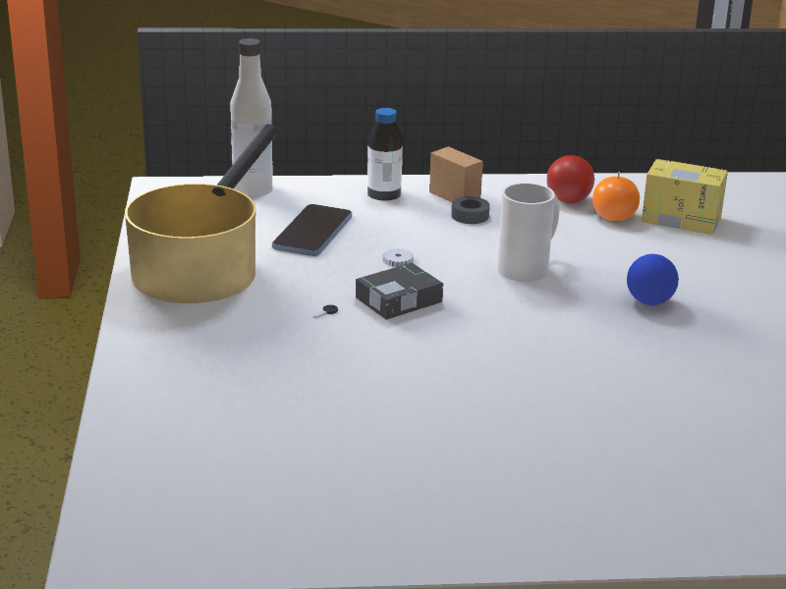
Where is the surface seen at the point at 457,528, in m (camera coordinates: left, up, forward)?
(-0.065, -0.236, 1.450)

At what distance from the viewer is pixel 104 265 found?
354.4 centimetres

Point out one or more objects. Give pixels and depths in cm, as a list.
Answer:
- ball (571, 179): 211.2 cm

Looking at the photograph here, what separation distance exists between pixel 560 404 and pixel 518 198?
1.258 feet

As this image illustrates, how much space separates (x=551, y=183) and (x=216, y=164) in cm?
68.8

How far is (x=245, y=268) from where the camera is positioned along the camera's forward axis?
1.878m

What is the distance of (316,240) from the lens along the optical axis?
2.005 m

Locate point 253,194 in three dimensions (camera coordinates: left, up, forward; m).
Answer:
(0.208, 0.149, 2.149)

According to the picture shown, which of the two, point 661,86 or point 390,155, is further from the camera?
point 661,86

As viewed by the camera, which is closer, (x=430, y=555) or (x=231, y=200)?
(x=430, y=555)

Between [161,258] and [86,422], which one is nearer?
[86,422]

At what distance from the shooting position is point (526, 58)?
98.08 inches

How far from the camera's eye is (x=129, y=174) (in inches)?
159.11

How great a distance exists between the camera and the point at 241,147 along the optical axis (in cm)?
211.7

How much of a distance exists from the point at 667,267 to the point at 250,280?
0.544m

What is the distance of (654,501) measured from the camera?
1.499m

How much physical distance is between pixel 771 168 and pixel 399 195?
0.829 m

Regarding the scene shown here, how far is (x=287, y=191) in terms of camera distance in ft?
7.119
